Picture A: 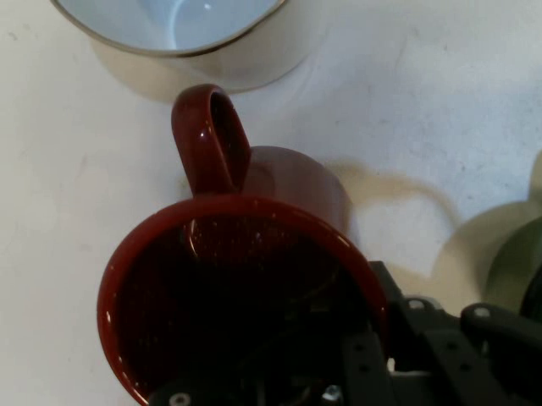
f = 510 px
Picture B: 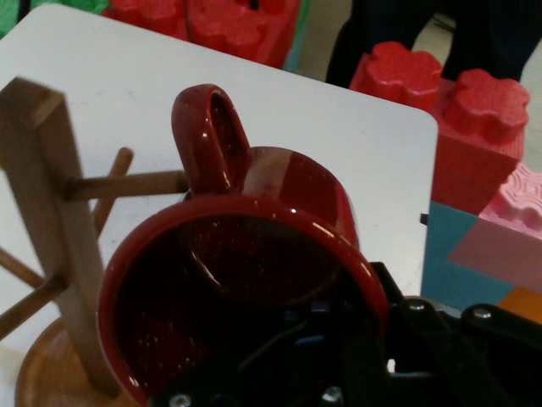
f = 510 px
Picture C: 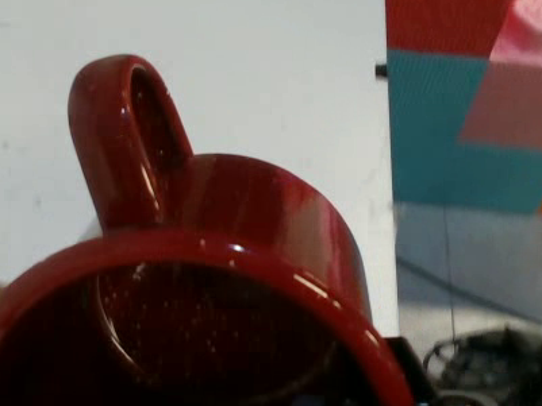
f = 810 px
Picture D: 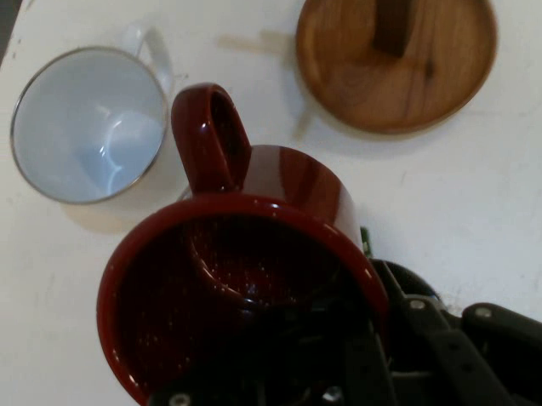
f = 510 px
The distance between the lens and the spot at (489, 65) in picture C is 0.951 m.
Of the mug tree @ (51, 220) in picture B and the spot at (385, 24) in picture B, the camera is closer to the mug tree @ (51, 220) in picture B.
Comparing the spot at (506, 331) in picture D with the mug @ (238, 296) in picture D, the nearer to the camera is the spot at (506, 331) in picture D.
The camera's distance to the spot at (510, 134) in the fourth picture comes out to 0.374 m.
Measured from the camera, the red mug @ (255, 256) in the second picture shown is 0.210 m away.
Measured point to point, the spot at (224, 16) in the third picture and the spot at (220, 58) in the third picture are 0.043 m apart.
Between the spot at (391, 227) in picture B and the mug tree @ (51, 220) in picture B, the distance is 0.415 m.
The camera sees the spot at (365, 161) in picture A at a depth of 0.257 m.
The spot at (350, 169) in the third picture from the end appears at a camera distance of 0.624 m.
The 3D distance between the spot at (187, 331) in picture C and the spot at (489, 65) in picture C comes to 0.810 m.
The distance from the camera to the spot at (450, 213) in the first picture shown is 0.252 m.
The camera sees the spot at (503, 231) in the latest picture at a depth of 0.364 m.
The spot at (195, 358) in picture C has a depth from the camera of 0.212 m.
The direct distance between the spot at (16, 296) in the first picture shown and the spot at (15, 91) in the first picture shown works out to 0.116 m.
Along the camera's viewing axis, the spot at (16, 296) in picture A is 0.295 m out.
